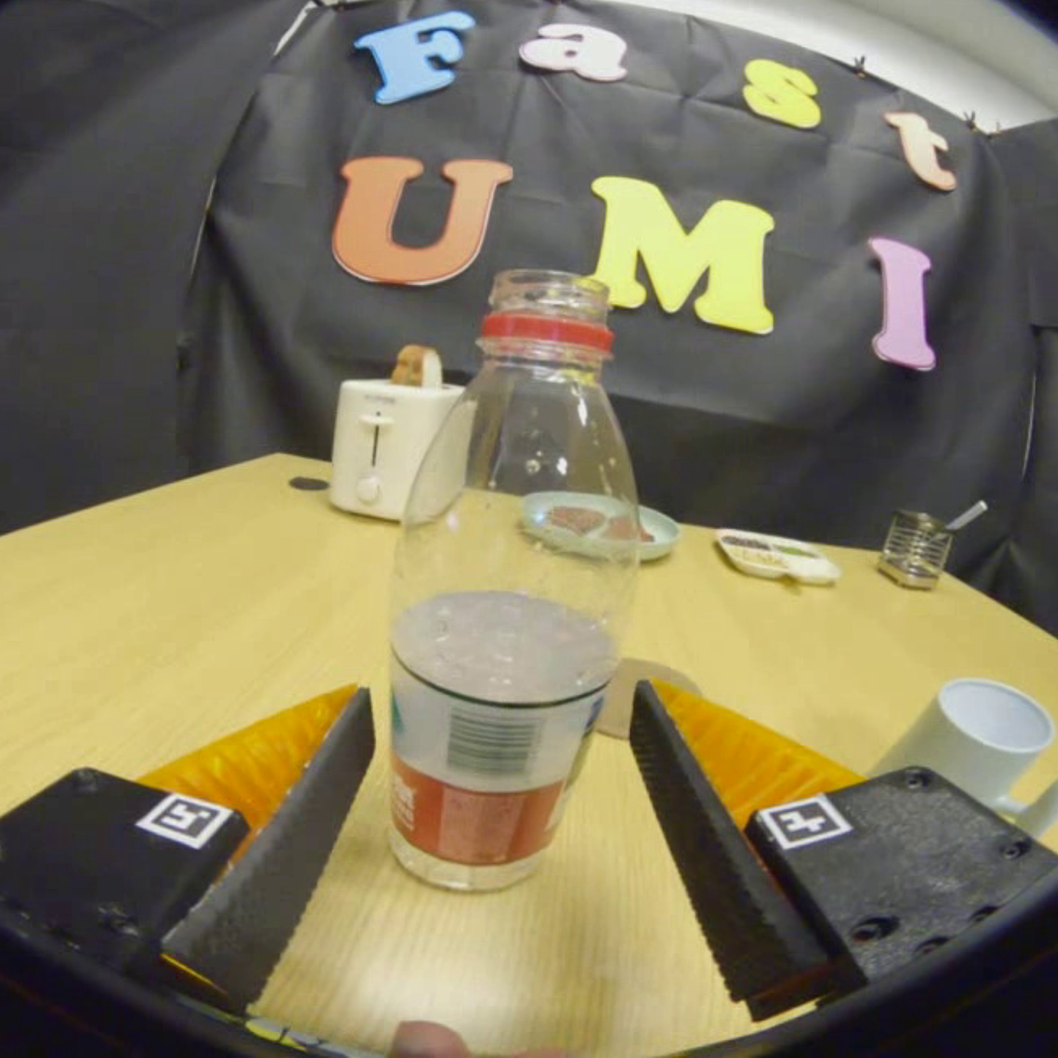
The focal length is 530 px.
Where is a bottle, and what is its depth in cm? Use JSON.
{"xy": [521, 515], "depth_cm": 11.1}
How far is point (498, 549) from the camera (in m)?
0.111
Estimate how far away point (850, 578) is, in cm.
61.4
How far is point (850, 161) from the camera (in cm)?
70.9
